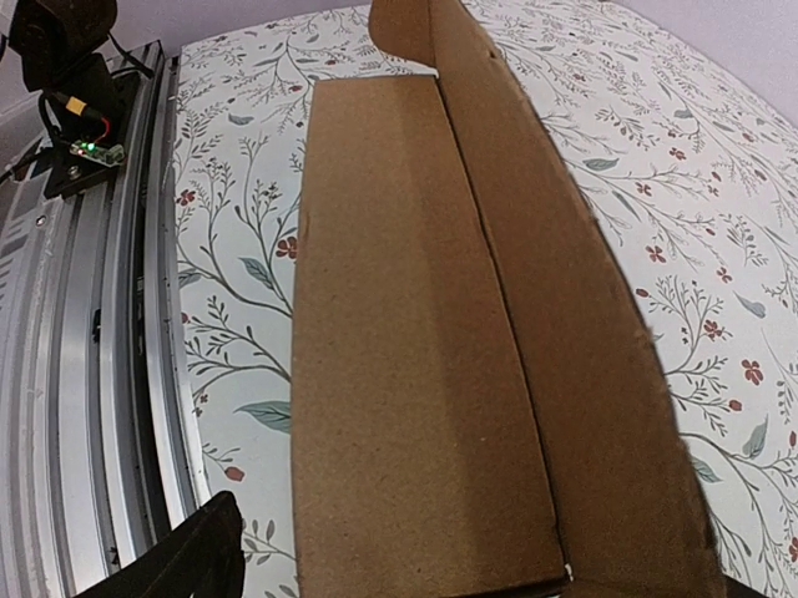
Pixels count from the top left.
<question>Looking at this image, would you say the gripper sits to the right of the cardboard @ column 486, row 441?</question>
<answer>No</answer>
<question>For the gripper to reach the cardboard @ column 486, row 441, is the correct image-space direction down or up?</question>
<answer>Up</answer>
